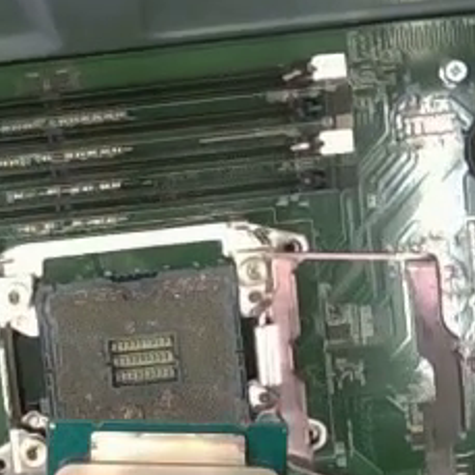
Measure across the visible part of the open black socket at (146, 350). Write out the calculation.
Actual size ≈ 5.8 cm
Edge pixels: (45, 359), (241, 342)
Apparent size = √((241 - 45)² + (359 - 342)²) = 197 px
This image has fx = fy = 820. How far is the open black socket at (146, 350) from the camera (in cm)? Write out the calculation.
Depth = focal length × actual size / apparent size = 820 × 5.8 / 197 = 24.1 cm
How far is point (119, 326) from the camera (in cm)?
24.3
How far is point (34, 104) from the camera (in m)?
0.24
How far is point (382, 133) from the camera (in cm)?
24.2
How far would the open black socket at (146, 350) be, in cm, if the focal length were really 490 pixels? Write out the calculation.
Depth = focal length × actual size / apparent size = 490 × 5.8 / 197 = 14.4 cm
